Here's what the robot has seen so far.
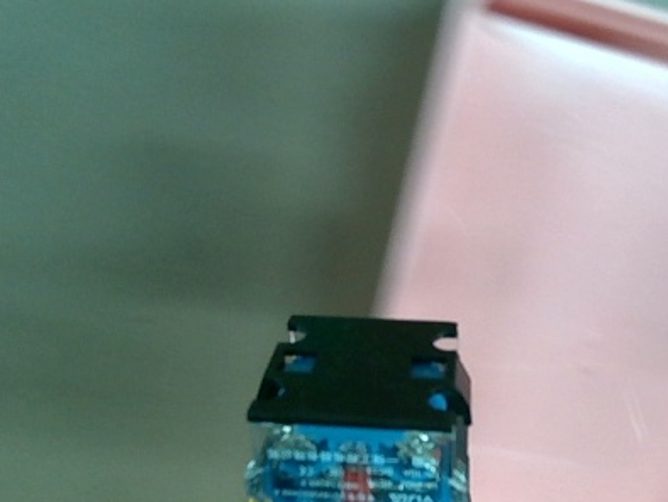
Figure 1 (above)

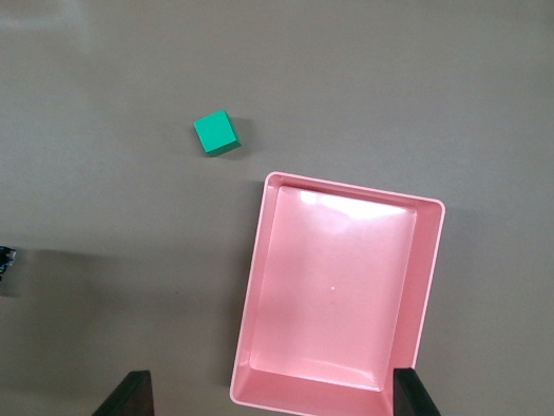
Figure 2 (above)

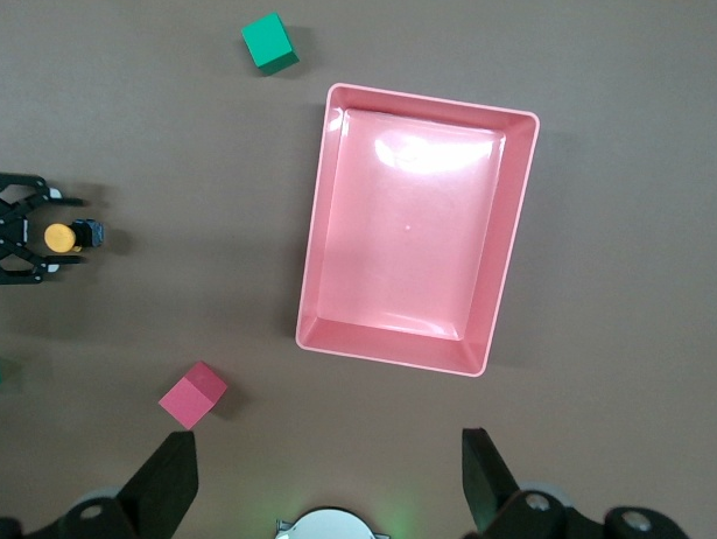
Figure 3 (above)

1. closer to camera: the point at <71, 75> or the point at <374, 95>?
the point at <374, 95>
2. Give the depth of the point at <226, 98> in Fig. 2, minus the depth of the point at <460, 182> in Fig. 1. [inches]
12.8 inches
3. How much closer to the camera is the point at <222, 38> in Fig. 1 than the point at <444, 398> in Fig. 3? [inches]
14.2 inches
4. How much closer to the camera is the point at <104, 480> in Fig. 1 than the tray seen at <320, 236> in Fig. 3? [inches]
7.1 inches
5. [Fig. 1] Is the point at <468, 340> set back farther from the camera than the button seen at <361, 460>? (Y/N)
Y
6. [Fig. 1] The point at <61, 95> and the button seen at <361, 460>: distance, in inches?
11.5 inches
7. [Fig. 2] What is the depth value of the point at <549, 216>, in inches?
23.8 inches
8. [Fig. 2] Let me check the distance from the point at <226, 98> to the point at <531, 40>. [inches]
18.7 inches
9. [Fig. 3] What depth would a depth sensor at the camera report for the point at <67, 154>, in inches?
25.2 inches
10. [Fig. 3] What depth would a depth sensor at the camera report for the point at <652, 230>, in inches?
24.0 inches
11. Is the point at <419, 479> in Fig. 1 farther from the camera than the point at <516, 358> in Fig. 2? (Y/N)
N
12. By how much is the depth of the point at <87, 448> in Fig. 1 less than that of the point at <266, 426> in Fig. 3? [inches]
11.5 inches
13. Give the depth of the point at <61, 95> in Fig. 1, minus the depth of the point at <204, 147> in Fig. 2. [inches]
-10.5 inches
